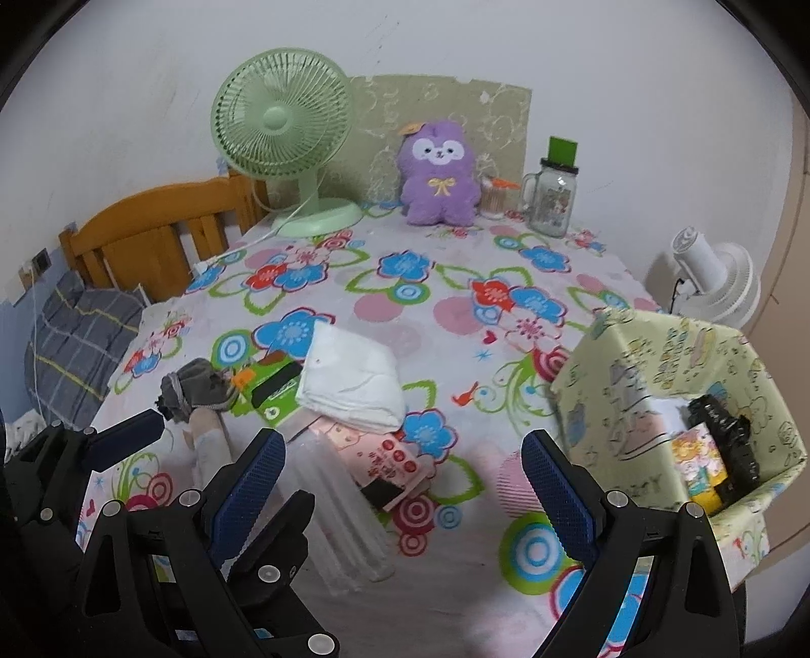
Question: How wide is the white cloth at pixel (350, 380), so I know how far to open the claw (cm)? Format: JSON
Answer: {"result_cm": 7.3}

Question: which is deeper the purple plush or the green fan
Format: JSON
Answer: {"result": "purple plush"}

